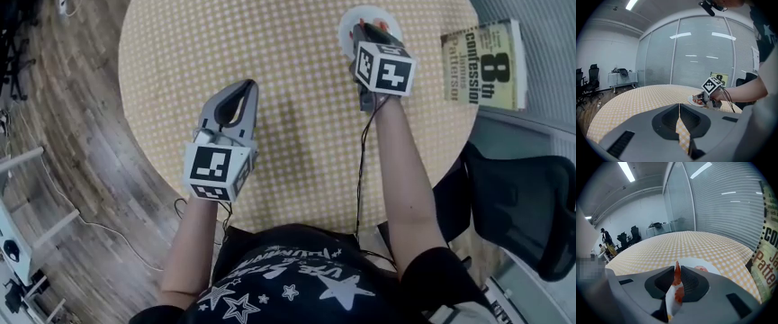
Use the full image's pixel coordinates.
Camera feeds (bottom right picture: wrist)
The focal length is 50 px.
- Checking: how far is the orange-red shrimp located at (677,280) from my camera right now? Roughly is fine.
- 9 centimetres
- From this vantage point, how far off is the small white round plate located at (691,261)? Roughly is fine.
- 14 centimetres
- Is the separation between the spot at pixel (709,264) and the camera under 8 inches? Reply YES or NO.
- YES
